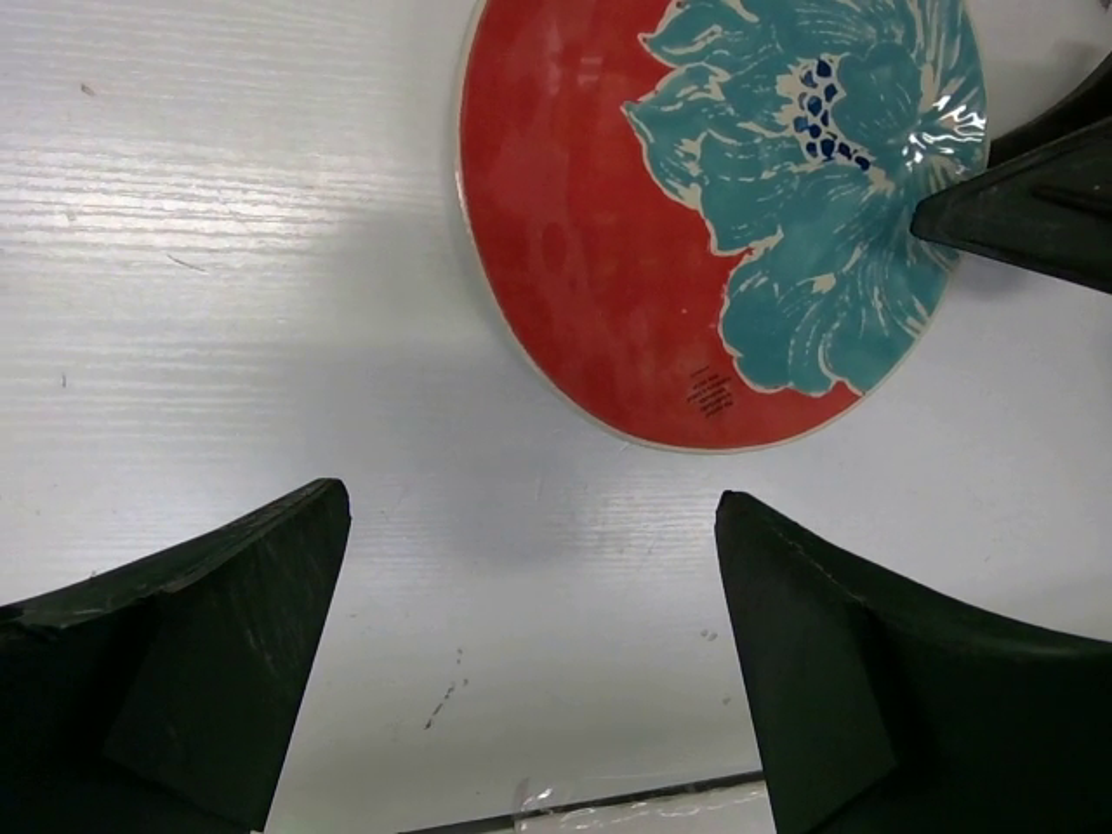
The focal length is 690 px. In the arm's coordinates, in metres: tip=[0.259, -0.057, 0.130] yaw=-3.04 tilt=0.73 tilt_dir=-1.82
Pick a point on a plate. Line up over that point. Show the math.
Plate: pixel (697, 178)
Where the gripper would land: (452, 406)
Offset right in the picture ≈ 0.094 m
Offset up in the picture ≈ 0.086 m
Picture right, in the arm's axes = (cos(yaw), sin(yaw)) = (cos(-3.04), sin(-3.04)) = (-0.995, -0.101)
Picture up, in the arm's axes = (-sin(yaw), cos(yaw)) = (0.101, -0.995)
Move = offset right × picture right + offset up × picture up = 0.094 × (-0.995, -0.101) + 0.086 × (0.101, -0.995) = (-0.085, -0.095) m
Target = tip + move = (0.259, -0.057) + (-0.085, -0.095) = (0.174, -0.152) m
Length of the move = √((-0.085)² + (-0.095)²) = 0.127 m
Lined up before moving (within 0.02 m)? 0.127 ≥ 0.02, so no
